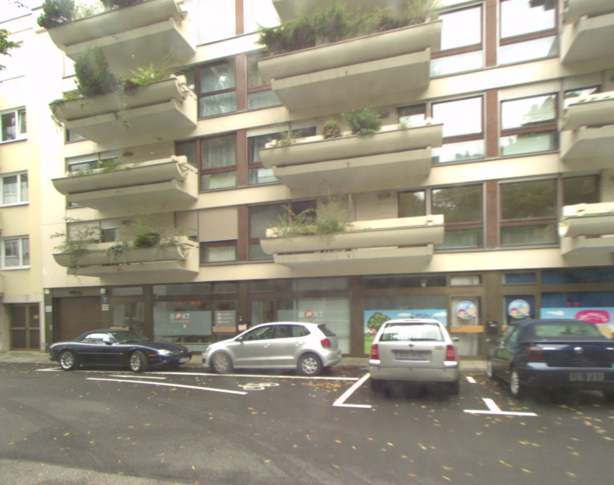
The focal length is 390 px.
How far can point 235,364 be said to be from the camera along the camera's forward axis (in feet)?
32.6

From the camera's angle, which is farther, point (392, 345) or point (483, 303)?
point (483, 303)

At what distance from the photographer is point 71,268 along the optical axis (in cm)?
1416

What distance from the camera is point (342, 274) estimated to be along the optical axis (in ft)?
42.8

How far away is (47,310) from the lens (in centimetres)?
1679

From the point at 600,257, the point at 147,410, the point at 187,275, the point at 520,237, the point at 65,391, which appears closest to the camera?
the point at 147,410

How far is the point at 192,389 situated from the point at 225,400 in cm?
165

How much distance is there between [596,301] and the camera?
10.9 meters

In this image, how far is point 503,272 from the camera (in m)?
11.6

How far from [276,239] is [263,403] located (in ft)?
20.2

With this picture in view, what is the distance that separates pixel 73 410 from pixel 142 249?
6946mm

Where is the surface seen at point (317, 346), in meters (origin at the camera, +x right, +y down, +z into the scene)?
(0.28, 2.63, 9.47)

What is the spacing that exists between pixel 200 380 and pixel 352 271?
601 cm

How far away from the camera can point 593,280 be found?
36.2ft

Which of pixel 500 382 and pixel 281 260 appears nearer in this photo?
pixel 500 382

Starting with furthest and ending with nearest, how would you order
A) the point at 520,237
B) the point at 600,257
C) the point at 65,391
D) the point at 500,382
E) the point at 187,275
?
1. the point at 187,275
2. the point at 520,237
3. the point at 600,257
4. the point at 65,391
5. the point at 500,382

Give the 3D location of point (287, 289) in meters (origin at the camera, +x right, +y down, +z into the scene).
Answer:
(-0.88, 2.23, 18.05)

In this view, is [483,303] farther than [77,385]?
Yes

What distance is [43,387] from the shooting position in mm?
9273

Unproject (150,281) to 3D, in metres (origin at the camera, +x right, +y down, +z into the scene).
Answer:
(-6.14, 1.58, 15.36)

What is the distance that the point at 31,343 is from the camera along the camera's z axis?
56.5 ft

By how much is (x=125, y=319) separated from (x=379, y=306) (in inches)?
435

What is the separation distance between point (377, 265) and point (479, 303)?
3400mm
